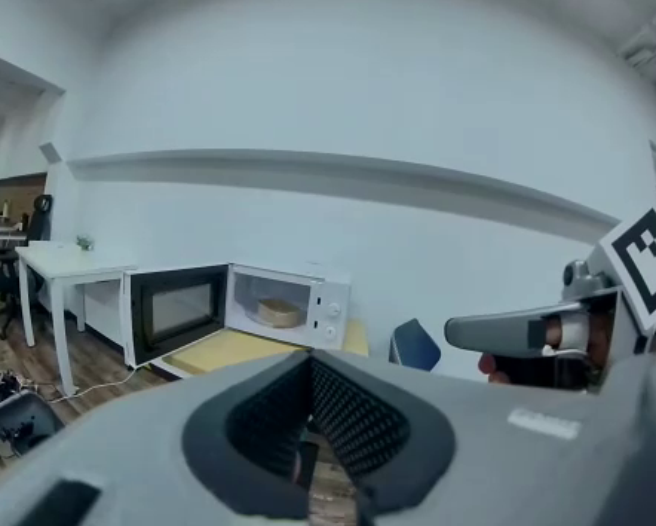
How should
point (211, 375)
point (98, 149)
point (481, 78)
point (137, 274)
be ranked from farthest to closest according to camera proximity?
point (98, 149) → point (481, 78) → point (137, 274) → point (211, 375)

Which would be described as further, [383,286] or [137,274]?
[383,286]

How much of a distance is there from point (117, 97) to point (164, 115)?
0.704 m

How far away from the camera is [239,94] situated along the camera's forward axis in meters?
0.908

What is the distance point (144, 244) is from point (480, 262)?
197.6 centimetres

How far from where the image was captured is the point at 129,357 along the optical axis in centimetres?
41.4

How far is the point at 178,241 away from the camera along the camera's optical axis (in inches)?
45.96

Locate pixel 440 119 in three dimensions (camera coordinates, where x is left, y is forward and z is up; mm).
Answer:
(-512, 839, 618)

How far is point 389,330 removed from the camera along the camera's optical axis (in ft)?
3.580

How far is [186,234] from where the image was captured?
1157 mm

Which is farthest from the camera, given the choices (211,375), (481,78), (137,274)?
(481,78)

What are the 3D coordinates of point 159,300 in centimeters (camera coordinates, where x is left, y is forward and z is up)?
(42.9, 48.1, -10.6)

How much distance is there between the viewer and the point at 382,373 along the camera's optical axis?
91 mm

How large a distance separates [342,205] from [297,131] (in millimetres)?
405

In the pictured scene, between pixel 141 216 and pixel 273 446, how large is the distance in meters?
1.693

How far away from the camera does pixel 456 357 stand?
106.5 cm

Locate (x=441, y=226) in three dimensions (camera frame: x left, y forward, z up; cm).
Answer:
(-54.7, 102.5, 16.7)

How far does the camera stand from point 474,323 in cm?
16.2

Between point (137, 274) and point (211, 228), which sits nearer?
point (137, 274)

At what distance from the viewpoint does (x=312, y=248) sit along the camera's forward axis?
1.093m

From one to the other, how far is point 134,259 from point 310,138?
141.4cm

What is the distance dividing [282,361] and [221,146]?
1.154 meters
